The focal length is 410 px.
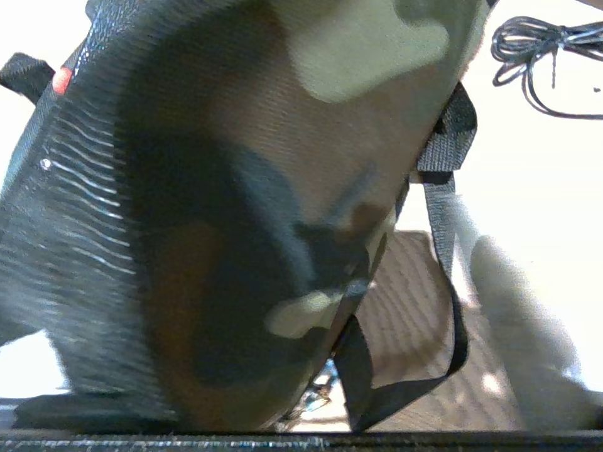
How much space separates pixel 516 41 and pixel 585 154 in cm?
11.3

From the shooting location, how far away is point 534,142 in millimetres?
356

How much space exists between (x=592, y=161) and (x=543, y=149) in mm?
42

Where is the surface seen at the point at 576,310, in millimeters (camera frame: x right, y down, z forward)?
(236, 73, 357)

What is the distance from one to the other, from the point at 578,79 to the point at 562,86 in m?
0.013

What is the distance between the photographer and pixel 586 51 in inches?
13.72

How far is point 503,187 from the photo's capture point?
0.358m

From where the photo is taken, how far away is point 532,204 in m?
0.357

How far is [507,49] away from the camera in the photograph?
35.1cm

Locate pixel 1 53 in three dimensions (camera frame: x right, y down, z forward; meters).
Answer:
(-0.290, -0.167, 0.374)

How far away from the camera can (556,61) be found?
350mm

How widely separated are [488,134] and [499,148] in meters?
0.016

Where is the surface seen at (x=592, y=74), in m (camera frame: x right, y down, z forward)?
(0.244, -0.128, 0.350)

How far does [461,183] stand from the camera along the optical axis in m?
0.358

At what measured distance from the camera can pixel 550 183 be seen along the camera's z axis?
35.6 centimetres

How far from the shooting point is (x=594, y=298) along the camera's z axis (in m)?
0.356
